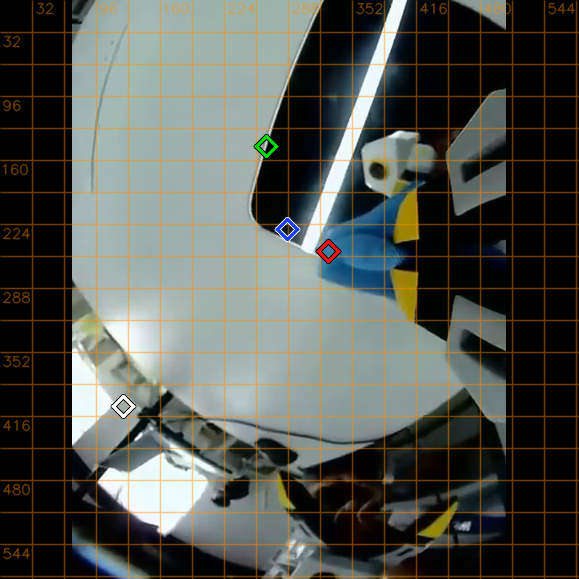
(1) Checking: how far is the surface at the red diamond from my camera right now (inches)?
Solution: 5.0 inches
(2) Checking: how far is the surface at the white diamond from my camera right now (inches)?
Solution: 119.7 inches
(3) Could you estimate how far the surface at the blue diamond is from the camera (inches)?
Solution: 5.9 inches
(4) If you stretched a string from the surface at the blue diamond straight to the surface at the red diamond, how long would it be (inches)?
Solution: 1.5 inches
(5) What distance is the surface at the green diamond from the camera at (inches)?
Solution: 4.9 inches
